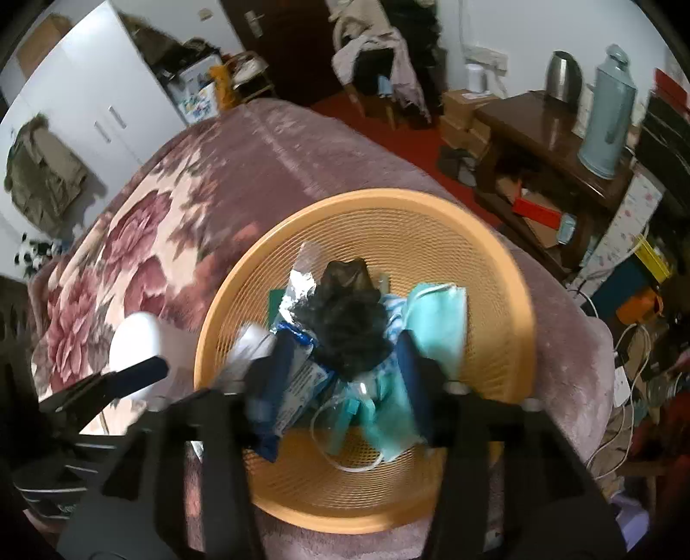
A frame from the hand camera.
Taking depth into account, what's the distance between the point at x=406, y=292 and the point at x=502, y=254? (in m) 0.121
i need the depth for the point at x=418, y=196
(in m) 0.208
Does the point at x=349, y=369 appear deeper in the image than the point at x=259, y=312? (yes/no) No.
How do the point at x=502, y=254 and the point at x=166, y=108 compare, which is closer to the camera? point at x=502, y=254
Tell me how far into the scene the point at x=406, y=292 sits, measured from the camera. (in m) 0.260
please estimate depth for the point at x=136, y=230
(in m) 0.658
